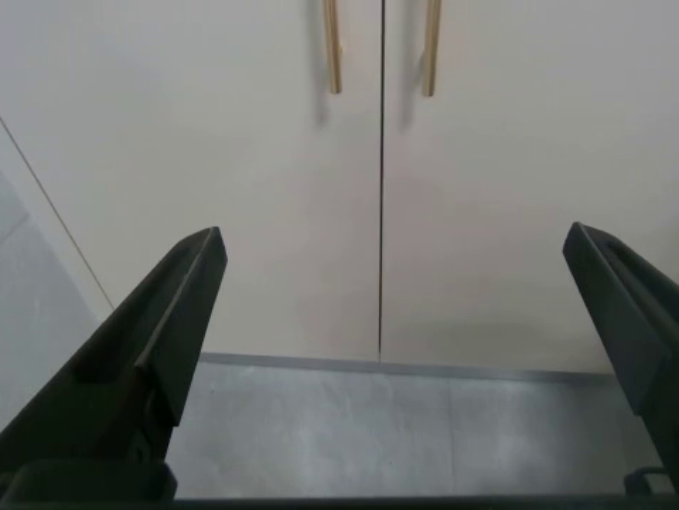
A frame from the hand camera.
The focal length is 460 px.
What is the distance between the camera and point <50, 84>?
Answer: approximately 441 millimeters
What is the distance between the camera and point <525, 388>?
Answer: approximately 821 millimeters
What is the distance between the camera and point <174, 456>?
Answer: approximately 766 millimeters
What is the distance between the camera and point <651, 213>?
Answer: approximately 482 millimeters
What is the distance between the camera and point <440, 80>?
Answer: approximately 403 millimeters
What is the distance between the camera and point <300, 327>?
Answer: approximately 688 millimeters
